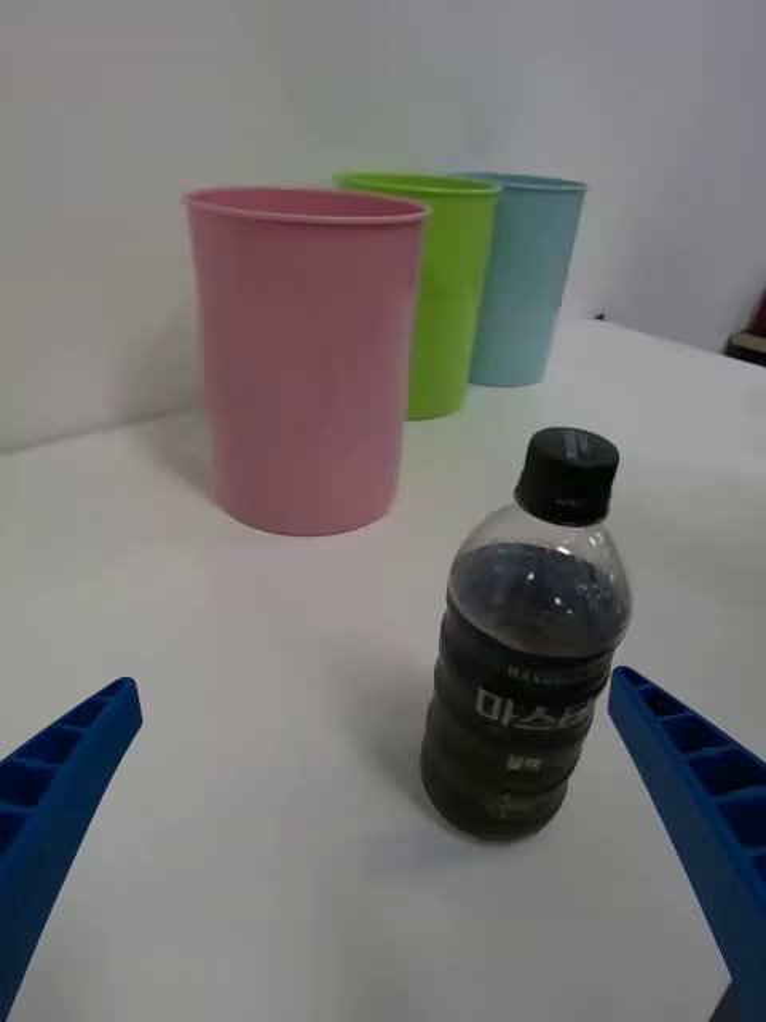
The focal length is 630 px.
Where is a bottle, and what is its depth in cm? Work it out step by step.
Position in the image: (529, 641)
Edge pixels: (442, 620), (616, 647)
Size in pixels = sqrt((616 - 442)**2 + (647 - 620)**2) = 176 px
Real size ~ 6.4 cm
Distance = focal length * real size / size in pixels = 630 * 6.4 / 176 = 22.9 cm
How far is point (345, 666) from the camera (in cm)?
36.6
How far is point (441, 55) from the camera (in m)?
0.658
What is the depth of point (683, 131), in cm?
99.6
